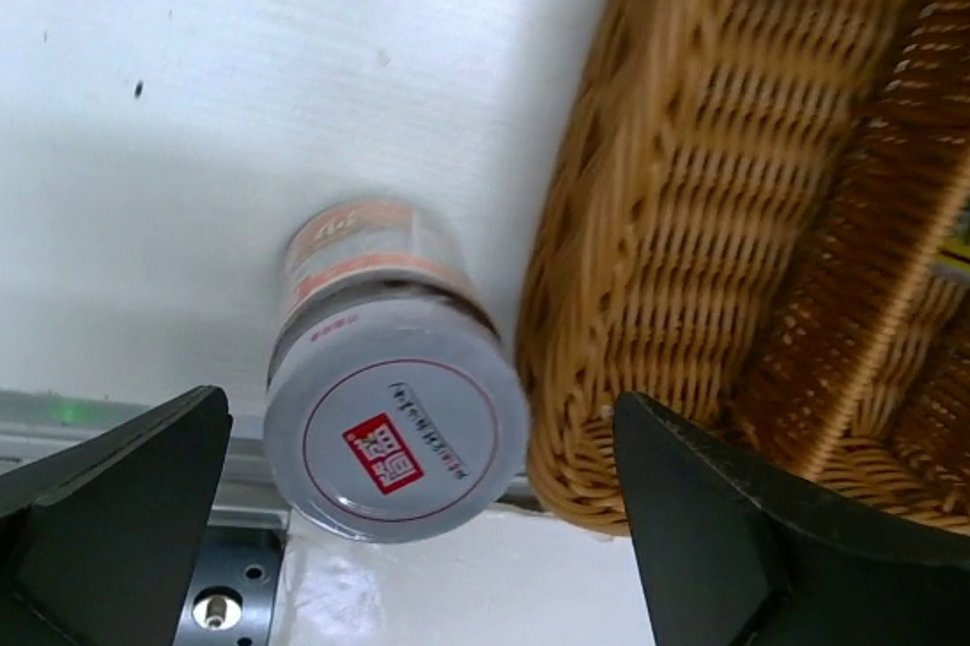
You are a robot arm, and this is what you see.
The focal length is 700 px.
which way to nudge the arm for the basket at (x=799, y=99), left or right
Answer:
Right, no doubt.
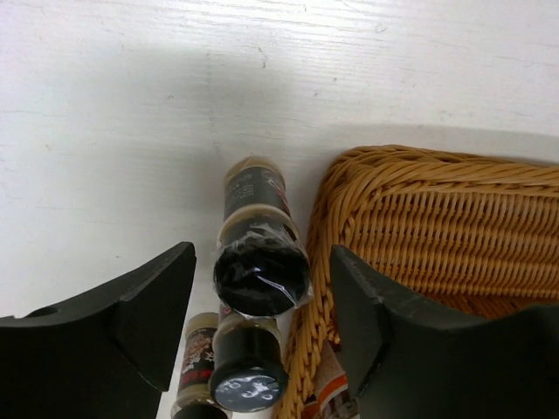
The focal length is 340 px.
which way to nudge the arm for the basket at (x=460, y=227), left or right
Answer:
Right, no doubt.
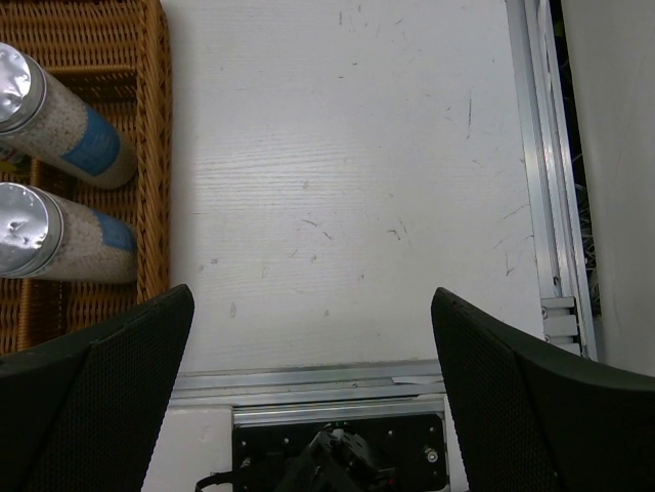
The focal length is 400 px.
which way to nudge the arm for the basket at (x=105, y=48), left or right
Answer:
Left, no doubt.
